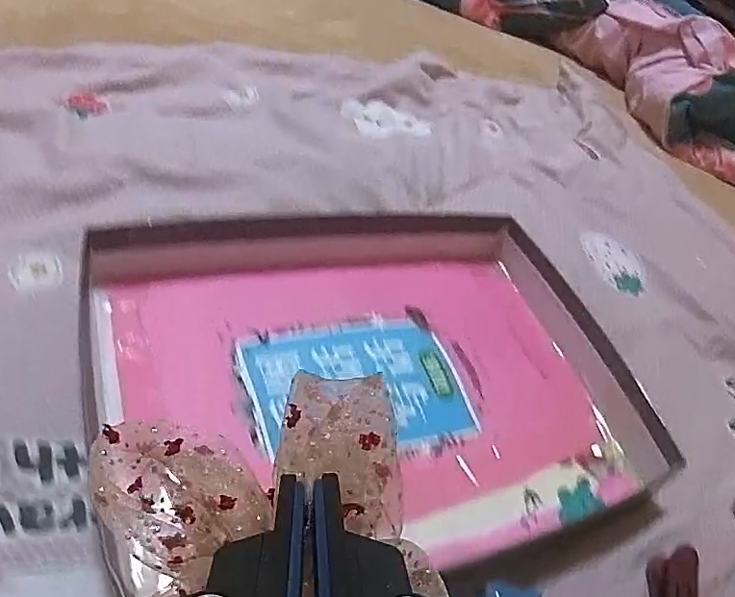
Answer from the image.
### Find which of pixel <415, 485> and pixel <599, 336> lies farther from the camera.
pixel <599, 336>

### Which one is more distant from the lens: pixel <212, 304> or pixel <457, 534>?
pixel <212, 304>

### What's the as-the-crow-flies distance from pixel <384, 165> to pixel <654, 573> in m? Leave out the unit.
0.375

